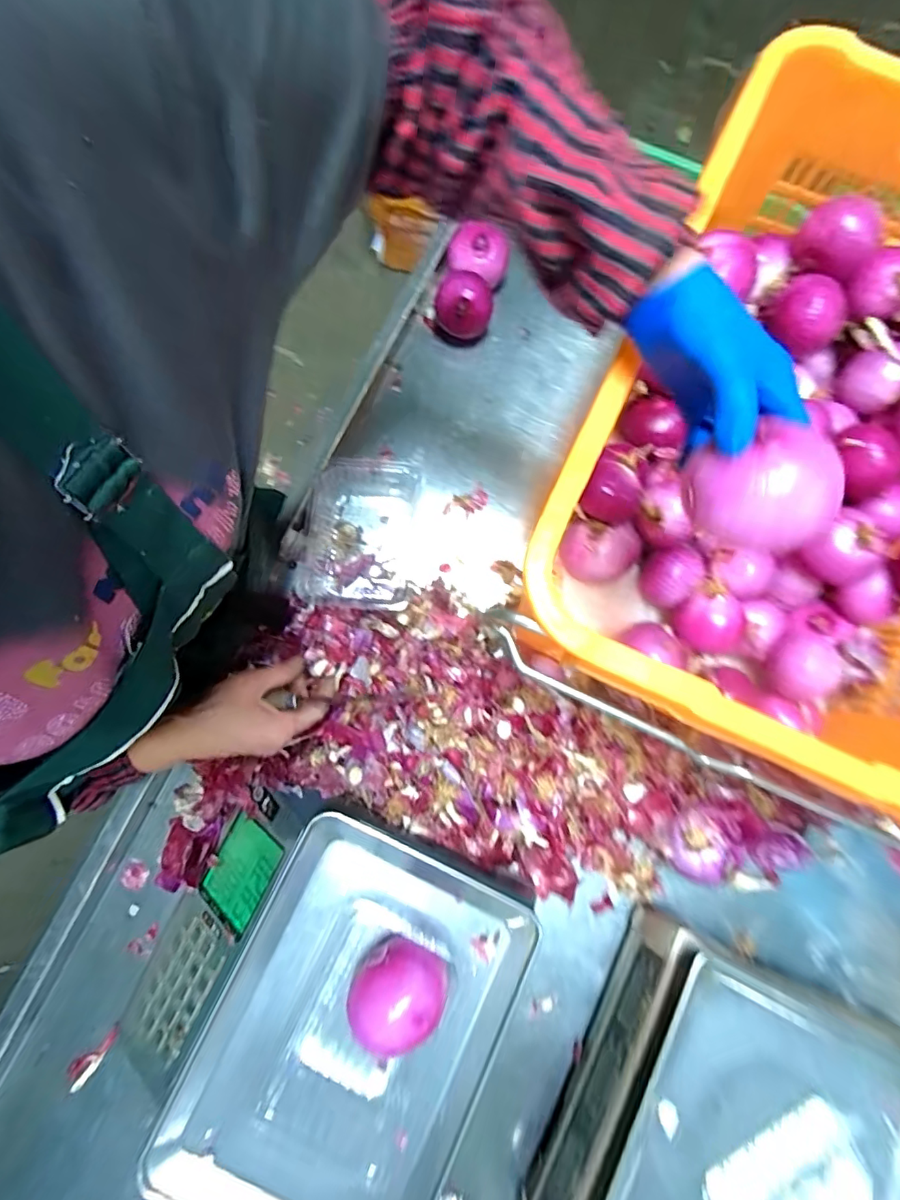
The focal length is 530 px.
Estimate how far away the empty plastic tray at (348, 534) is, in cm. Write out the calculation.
Edge pixels: (362, 457), (362, 610)
Real size ≈ 17.8 cm
Size in pixels = 610 − 457 = 153 px
Depth = focal length × real size / size in pixels = 530 × 17.8 / 153 = 61.7 cm
